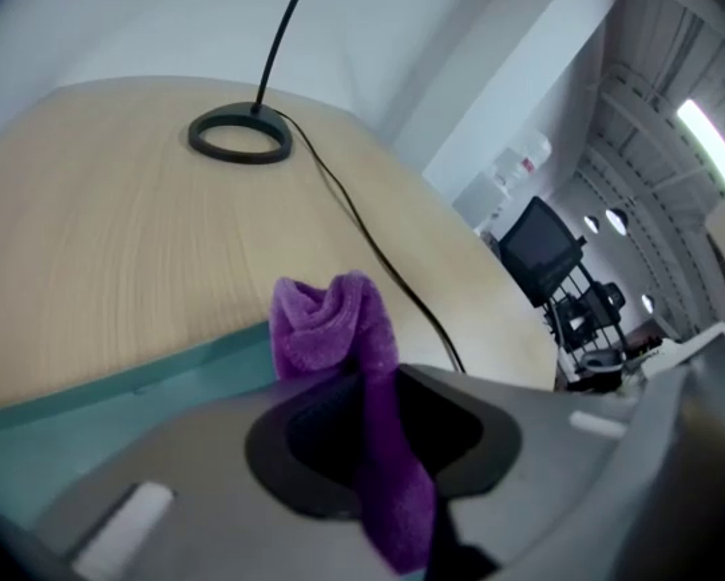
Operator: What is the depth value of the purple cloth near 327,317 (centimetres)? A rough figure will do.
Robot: 11 cm
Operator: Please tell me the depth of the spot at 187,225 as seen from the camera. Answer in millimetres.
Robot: 122 mm
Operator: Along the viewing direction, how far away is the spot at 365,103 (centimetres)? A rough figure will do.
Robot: 57 cm
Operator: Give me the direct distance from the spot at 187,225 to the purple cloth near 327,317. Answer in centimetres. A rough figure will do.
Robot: 13 cm
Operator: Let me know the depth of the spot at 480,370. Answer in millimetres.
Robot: 190 mm
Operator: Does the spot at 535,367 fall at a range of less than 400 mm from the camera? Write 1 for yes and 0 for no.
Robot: 1
